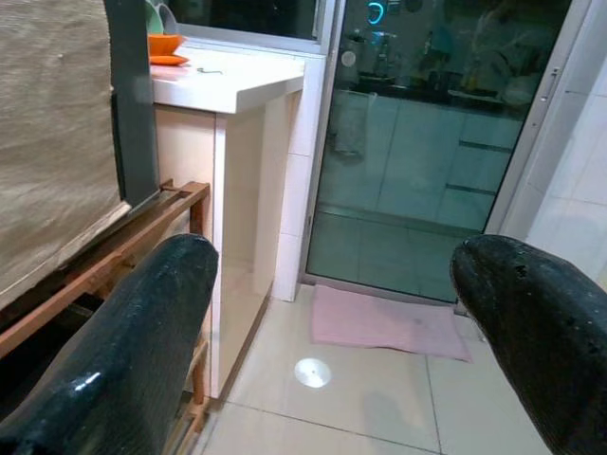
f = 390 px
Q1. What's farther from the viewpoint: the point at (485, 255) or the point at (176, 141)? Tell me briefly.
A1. The point at (176, 141), I'd say.

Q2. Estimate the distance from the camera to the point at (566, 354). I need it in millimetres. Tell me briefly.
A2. Roughly 65mm.

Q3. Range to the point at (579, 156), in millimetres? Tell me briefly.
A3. About 1011mm from the camera.

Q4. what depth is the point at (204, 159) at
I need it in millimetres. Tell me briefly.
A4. Around 646mm.

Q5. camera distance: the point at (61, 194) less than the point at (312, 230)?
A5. Yes.

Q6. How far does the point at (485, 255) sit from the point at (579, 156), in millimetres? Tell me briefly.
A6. I'd say 1162mm.

